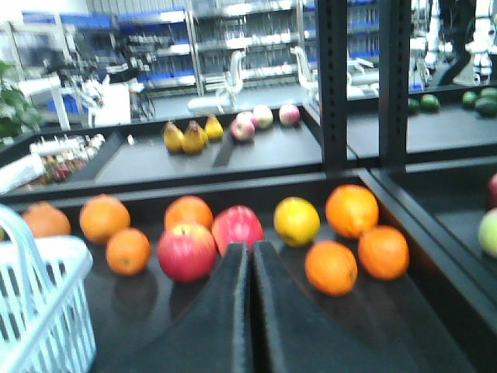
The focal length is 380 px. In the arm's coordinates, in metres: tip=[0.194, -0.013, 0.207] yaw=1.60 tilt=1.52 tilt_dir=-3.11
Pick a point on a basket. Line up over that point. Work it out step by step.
Basket: at (45, 324)
Spot straight below the gripper: below the image
Error right in the image ≈ -0.200 m
Error up in the image ≈ 0.183 m
Image right, in the arm's axes = (cos(yaw), sin(yaw)) = (cos(1.60), sin(1.60)) = (-0.029, 1.000)
Image up, in the arm's axes = (-sin(yaw), cos(yaw)) = (-1.000, -0.029)
Move = error right × image right + error up × image up = -0.200 × (-0.029, 1.000) + 0.183 × (-1.000, -0.029) = (-0.177, -0.205) m
Goal = tip + move = (0.194, -0.013) + (-0.177, -0.205) = (0.017, -0.218) m
Length of the move = √((-0.177)² + (-0.205)²) = 0.271 m
Already lined up (within 0.02 m)? 0.271 ≥ 0.02, so no
